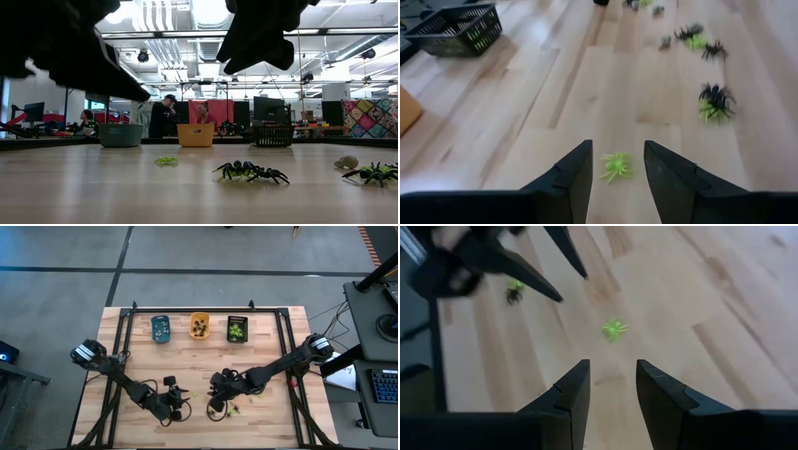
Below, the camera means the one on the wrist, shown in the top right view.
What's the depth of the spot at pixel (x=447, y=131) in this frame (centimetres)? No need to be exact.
approx. 26 centimetres
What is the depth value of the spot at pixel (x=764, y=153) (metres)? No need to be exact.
approx. 0.16 metres
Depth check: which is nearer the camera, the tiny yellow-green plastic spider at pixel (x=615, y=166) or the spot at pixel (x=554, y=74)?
the tiny yellow-green plastic spider at pixel (x=615, y=166)
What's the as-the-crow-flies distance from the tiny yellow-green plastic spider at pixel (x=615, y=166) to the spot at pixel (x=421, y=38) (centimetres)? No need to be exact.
approx. 41 centimetres
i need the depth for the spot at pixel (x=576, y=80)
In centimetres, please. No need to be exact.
approx. 27 centimetres
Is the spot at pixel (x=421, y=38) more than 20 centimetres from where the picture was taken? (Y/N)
Y
